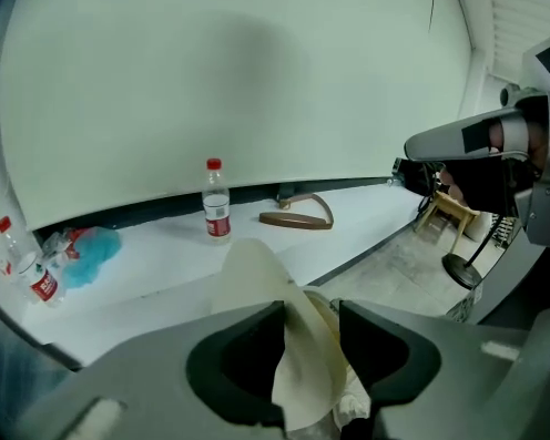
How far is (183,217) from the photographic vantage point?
21.70 inches

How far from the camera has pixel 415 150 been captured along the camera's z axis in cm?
11.8

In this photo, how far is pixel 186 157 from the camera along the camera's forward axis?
1.348 feet

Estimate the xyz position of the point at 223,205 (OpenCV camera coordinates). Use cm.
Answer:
(-12.3, -3.4, 40.0)

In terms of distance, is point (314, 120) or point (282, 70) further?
point (314, 120)

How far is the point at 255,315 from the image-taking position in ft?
0.250

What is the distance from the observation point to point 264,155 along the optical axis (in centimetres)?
50.7

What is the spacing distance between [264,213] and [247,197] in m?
0.138

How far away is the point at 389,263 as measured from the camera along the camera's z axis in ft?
3.046

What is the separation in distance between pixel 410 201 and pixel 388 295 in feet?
2.196

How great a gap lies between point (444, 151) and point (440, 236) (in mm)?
1885

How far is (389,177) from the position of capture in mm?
1054

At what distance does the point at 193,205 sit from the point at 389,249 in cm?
124.9

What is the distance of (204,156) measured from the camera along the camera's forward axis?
43.2cm

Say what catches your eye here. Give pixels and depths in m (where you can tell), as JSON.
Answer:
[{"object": "thin cream lid", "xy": [257, 274]}, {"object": "water bottle", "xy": [215, 200]}, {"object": "brown belt", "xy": [297, 220], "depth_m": 0.556}]

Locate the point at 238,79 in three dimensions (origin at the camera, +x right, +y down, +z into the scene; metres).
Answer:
(-0.105, -0.355, 0.357)

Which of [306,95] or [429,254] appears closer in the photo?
[306,95]

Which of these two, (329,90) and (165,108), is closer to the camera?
(165,108)
